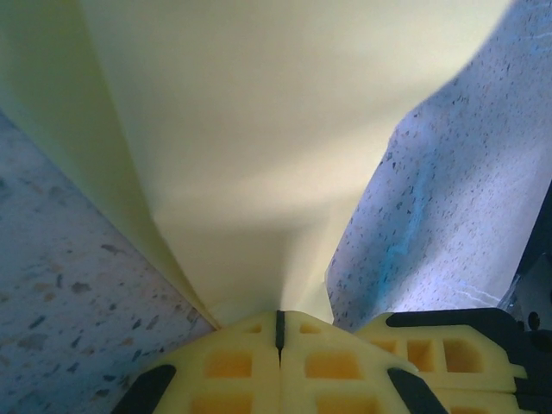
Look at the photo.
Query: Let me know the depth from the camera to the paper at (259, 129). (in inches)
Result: It's about 2.6 in away.
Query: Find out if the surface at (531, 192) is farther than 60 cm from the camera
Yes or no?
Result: No.
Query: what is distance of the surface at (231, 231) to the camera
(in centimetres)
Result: Estimated at 7.0 cm.
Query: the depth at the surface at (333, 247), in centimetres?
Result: Close to 10.2 cm.
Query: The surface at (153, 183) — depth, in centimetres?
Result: Its depth is about 5.6 cm.
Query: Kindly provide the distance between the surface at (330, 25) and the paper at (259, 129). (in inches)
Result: Around 1.1 in, point to point.
